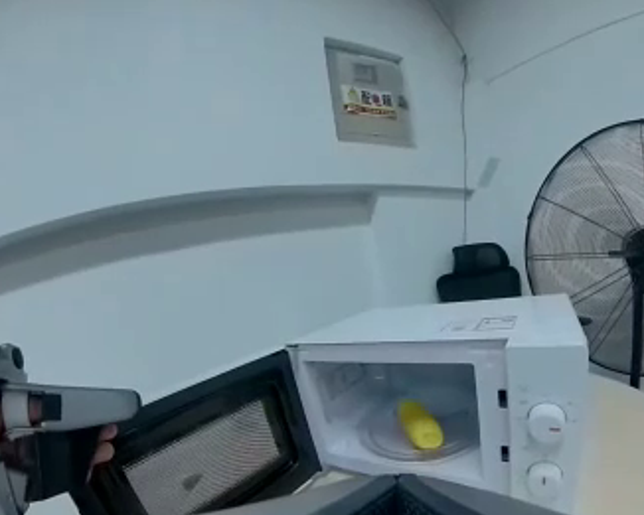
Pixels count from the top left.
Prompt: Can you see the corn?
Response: yes

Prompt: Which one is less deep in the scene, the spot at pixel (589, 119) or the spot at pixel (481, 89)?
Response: spot at pixel (589, 119)

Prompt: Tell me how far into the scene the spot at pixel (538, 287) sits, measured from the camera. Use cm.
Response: 77.8

